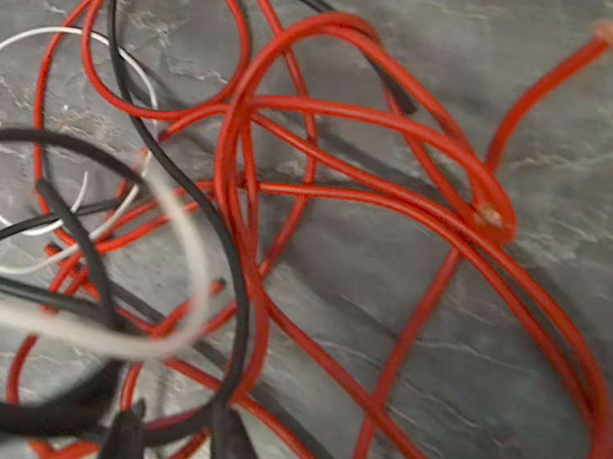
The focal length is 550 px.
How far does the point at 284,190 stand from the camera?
0.163m

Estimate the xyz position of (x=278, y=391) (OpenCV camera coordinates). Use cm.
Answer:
(-1.0, 4.1, 16.6)

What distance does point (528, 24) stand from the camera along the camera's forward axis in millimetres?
167

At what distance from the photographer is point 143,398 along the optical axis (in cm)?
17.2

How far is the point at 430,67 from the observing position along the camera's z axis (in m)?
0.170

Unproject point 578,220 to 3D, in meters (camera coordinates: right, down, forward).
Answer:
(0.064, -0.004, 0.158)

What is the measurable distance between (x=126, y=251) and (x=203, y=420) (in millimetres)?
72

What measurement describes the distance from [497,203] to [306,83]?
74 millimetres

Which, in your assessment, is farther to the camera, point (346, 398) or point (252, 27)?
point (252, 27)

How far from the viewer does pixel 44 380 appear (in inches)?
7.07

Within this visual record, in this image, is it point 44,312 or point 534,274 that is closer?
point 534,274

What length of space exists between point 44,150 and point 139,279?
0.064 meters

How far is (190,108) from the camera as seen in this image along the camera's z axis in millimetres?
184

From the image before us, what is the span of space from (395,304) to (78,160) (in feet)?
0.382

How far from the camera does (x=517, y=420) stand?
0.155m

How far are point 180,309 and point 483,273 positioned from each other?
3.23 inches

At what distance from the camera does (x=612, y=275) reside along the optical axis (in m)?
0.155

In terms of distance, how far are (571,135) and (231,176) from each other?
8.8 centimetres

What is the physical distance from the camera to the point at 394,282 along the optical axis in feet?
0.538

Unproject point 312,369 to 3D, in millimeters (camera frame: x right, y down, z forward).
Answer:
(0, 35, 165)

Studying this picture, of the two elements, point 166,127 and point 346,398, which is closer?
point 346,398
